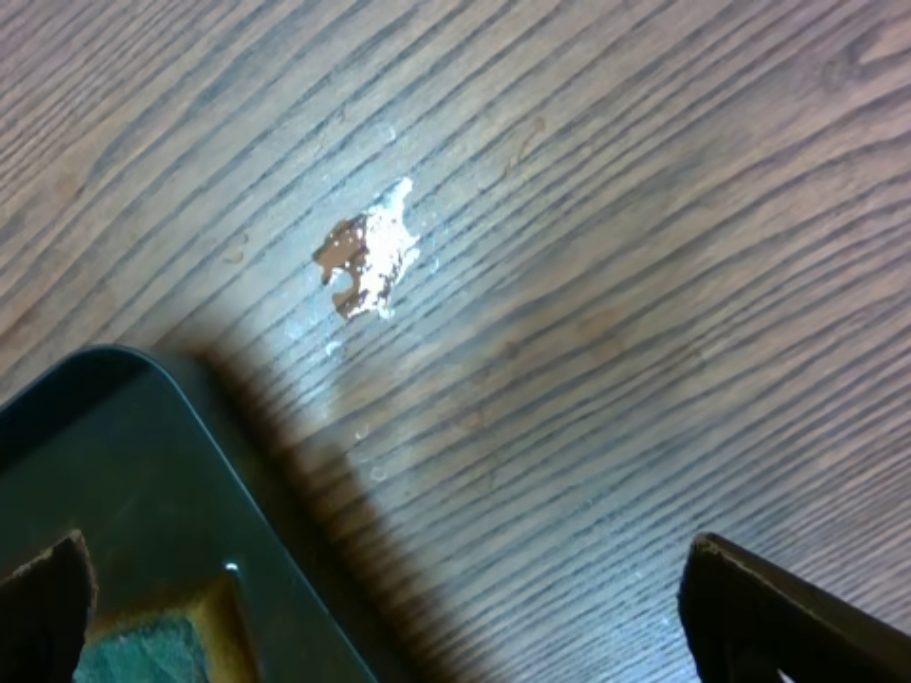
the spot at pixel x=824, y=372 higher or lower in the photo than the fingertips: higher
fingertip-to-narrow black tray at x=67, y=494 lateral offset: 11.5 centimeters left
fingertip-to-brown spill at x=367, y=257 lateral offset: 0.6 centimeters left
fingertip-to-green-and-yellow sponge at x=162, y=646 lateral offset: 6.9 centimeters left
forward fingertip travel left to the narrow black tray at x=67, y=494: 10.5 centimeters
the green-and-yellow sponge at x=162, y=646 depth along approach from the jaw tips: 6.1 centimeters
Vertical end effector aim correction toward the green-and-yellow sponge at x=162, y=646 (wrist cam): down
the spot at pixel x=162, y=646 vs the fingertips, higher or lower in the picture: lower
